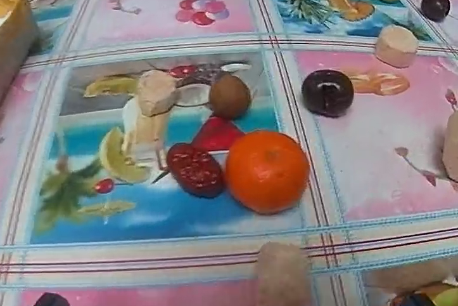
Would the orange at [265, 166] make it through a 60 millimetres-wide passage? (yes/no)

yes

